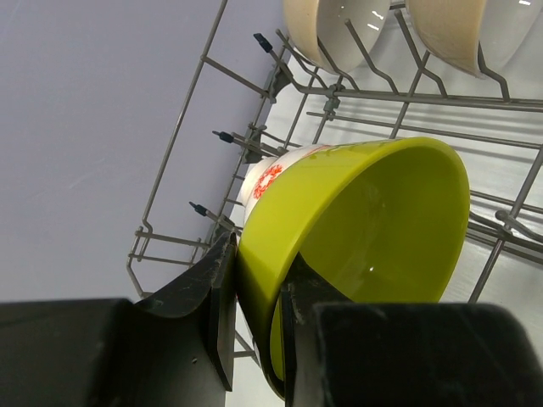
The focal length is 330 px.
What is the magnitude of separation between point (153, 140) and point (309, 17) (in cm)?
27.7

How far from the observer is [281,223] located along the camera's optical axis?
0.102 metres

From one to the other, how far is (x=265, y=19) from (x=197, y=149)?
0.696 feet

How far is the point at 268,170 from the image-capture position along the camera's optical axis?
0.741 feet

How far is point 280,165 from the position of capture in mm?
219

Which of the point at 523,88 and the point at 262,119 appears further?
the point at 262,119

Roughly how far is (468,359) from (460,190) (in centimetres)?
12.5

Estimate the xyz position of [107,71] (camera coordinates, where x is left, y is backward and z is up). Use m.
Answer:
(0.199, -0.393, 0.163)

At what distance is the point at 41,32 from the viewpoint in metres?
0.350

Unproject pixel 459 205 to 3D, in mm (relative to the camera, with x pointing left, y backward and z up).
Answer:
(-81, -144, 1)

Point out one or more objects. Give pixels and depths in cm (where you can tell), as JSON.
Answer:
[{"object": "bright yellow-green bowl", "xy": [373, 229], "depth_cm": 17.5}, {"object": "orange-red-and-white patterned bowl", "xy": [276, 174]}]

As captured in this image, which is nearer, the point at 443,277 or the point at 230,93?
the point at 443,277

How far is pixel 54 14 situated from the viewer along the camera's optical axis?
0.351 meters

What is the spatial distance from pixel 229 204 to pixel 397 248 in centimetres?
28.4

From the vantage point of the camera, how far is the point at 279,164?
8.69 inches

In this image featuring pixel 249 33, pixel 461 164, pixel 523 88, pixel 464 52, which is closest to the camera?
pixel 461 164

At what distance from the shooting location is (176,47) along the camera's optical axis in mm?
426

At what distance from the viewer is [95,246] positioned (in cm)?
45.2
